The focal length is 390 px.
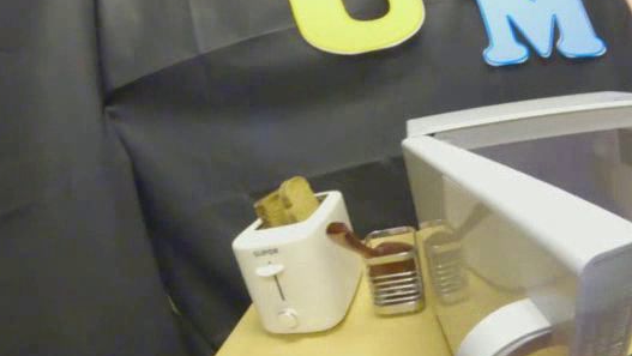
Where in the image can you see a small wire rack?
(393, 277)

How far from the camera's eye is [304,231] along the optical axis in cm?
52.3

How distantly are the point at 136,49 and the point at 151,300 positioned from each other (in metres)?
0.733

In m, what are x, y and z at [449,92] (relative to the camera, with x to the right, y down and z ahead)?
(0.315, -0.241, 0.869)

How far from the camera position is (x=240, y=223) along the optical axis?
36.04 inches

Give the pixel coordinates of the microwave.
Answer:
(613, 157)

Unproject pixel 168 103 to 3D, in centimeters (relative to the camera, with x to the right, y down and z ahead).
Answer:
(-36.2, -21.9, 89.1)

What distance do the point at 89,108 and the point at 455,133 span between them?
0.810m

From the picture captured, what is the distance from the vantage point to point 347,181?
89.3 cm

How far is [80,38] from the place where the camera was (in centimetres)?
80.3

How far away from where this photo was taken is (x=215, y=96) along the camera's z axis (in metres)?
0.893

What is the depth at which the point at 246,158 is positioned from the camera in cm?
90.1

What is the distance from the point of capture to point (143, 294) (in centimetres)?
81.9

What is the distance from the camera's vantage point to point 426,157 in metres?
0.330

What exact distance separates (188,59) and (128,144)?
0.282m

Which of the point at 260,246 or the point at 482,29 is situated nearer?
the point at 260,246

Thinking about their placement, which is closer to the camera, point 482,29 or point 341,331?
point 341,331

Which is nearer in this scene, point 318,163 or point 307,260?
point 307,260

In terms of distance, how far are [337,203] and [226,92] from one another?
444 mm

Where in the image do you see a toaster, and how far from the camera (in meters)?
(293, 275), 0.523 meters
